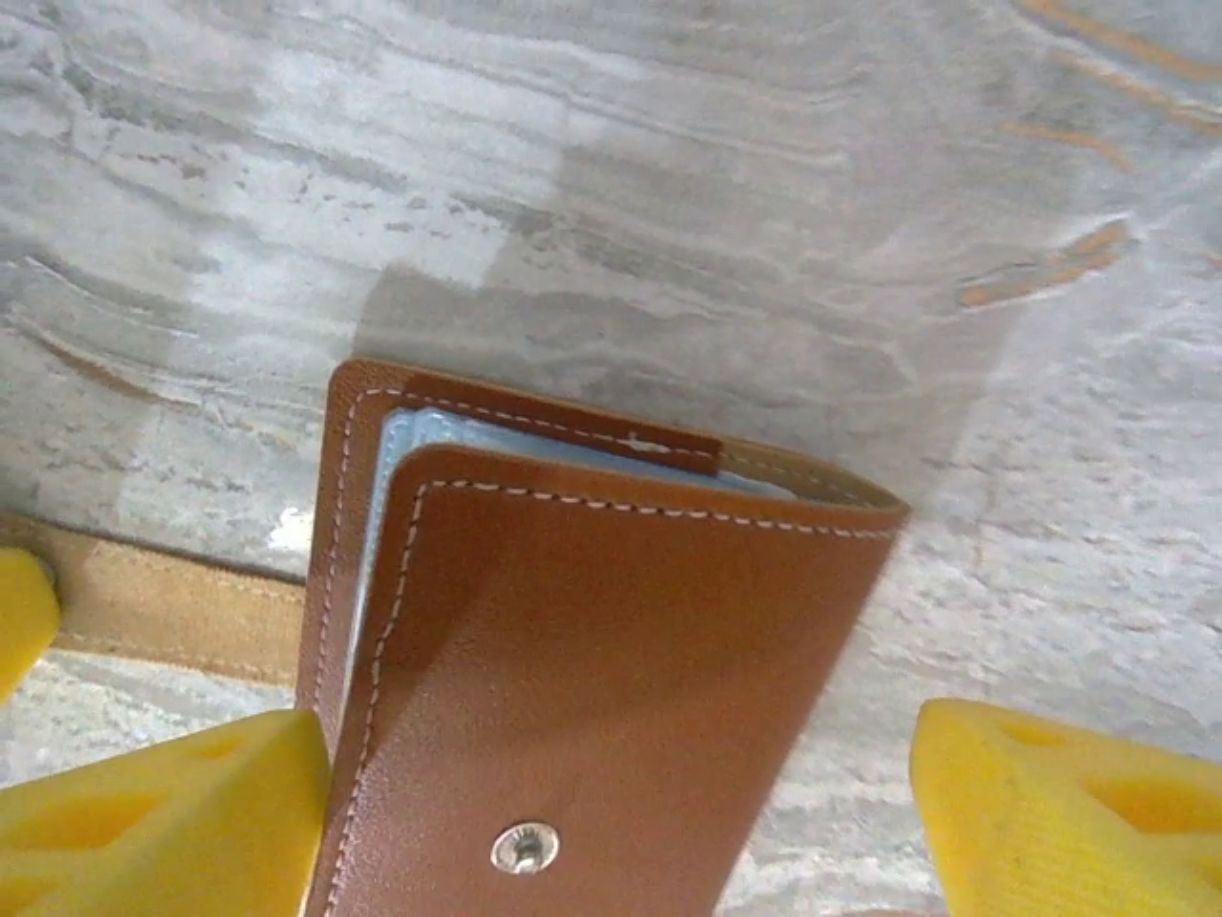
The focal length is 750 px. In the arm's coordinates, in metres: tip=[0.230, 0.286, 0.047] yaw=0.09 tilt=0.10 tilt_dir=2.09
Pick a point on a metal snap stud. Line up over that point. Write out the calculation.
Metal snap stud: pixel (524, 851)
Going straight down, the gripper lands at: (621, 741)
Error right in the image: about -0.013 m
Error up in the image: about -0.017 m
Image right, in the arm's axes = (cos(yaw), sin(yaw)) = (cos(0.09), sin(0.09)) = (0.996, 0.090)
Image up, in the arm's axes = (-sin(yaw), cos(yaw)) = (-0.090, 0.996)
Move = error right * image right + error up * image up = -0.013 * (0.996, 0.090) + (-0.017) * (-0.090, 0.996) = (-0.011, -0.018) m
New position = tip + move = (0.230, 0.286) + (-0.011, -0.018) = (0.219, 0.268) m
Length of the move = sqrt((-0.011)^2 + (-0.018)^2) = 0.021 m
Lined up before the move (within 0.02 m)? 0.021 >= 0.02, so no
